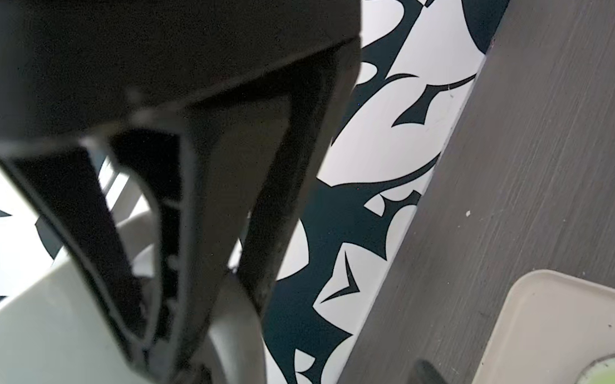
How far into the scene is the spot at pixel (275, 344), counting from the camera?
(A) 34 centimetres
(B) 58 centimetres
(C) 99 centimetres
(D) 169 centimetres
(B)
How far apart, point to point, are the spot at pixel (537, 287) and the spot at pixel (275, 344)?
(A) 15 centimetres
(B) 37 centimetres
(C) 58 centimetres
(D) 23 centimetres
(B)
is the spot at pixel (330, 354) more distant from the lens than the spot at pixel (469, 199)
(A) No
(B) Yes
(B)
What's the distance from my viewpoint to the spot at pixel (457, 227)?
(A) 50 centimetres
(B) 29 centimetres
(A)
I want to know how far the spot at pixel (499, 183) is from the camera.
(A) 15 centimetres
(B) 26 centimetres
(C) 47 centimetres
(C)
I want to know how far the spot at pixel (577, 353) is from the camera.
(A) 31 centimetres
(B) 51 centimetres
(A)
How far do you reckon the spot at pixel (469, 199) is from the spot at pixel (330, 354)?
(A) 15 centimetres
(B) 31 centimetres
(B)
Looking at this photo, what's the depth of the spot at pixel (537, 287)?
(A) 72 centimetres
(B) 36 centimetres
(B)
